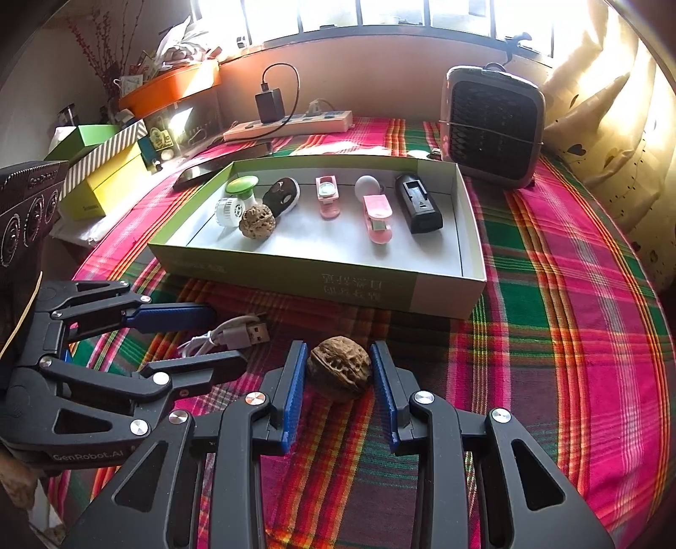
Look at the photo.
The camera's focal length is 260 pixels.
Relative to the camera, is the spot at [297, 300] farther off than the spot at [361, 282]?
1. Yes
2. No
1.

camera to the spot at [328, 95] distance pls
1. 22 cm
2. 47 cm
3. 10 cm
2.

distance camera the spot at [295, 473]
1. 10 cm
2. 25 cm
3. 16 cm
1.

Work out how far the spot at [328, 95] is from the spot at [361, 282].
1. 33 cm
2. 54 cm
3. 141 cm
4. 87 cm
2.

Is the distance from the camera to the spot at [203, 116] greater than the distance to the spot at [280, 435]?
1. Yes
2. No
1.

I'd like the distance from the camera to the spot at [394, 374].
1. 9 cm
2. 6 cm
1.

